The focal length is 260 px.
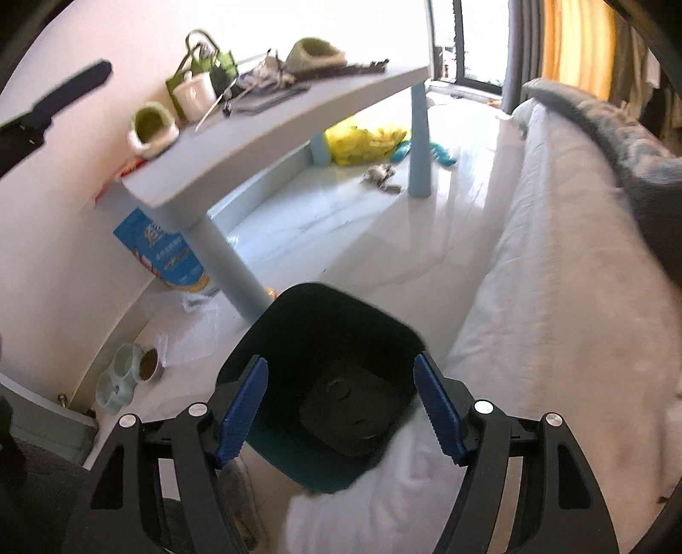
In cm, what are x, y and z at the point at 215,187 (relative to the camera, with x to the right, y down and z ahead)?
(-14.8, -12.0, 26.9)

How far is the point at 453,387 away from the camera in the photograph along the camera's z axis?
84 mm

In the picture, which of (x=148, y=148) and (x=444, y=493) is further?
(x=148, y=148)

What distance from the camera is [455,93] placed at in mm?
1448

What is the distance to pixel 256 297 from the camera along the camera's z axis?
43.2 cm

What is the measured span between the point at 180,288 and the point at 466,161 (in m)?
1.168

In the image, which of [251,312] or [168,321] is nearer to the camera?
[251,312]

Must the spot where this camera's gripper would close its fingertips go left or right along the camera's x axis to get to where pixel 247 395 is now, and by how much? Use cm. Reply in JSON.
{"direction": "left", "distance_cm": 3.6}

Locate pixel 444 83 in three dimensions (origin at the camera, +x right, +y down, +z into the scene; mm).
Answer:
(826, -1632, 1482)

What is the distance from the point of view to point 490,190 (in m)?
0.799

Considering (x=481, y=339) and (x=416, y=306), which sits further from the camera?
(x=416, y=306)

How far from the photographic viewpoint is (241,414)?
8.0 centimetres

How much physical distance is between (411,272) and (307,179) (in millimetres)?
611

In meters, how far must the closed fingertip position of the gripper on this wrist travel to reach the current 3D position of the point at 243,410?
0.060

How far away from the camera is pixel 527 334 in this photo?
13.3 cm

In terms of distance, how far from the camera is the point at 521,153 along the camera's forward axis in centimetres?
92.4

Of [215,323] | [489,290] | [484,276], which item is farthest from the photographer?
[215,323]

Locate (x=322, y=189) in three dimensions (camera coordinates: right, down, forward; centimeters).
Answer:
(-6.6, -37.3, 93.7)

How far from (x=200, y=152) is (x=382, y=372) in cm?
50.9

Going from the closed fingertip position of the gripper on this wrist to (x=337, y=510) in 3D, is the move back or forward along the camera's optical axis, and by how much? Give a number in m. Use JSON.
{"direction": "forward", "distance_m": 0.021}

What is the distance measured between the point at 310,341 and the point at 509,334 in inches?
13.39

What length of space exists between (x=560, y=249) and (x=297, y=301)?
32.0cm

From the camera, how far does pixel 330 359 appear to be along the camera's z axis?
0.541 meters

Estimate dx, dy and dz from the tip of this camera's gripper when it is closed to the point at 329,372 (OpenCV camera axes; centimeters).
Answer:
(-2.5, 14.5, 42.0)

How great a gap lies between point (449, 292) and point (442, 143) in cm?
82.7

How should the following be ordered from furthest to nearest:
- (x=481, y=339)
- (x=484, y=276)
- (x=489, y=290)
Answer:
(x=484, y=276), (x=489, y=290), (x=481, y=339)

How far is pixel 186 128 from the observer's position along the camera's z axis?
1.398 feet
